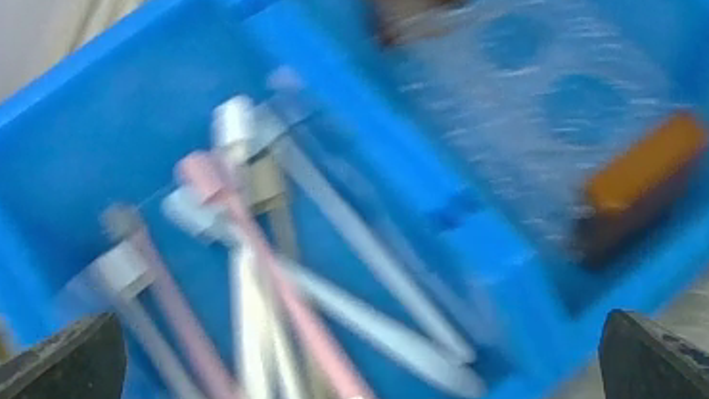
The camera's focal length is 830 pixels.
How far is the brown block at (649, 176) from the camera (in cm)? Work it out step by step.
Real size: about 7.5 cm
Edge pixels: (574, 241), (706, 128)
Apparent size = sqrt((706 - 574)^2 + (241 - 128)^2) = 174 px
Depth = focal length * real size / apparent size = 830 * 7.5 / 174 = 35.8 cm
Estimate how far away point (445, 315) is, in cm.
40.4
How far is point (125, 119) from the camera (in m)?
0.402
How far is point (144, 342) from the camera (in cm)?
41.4
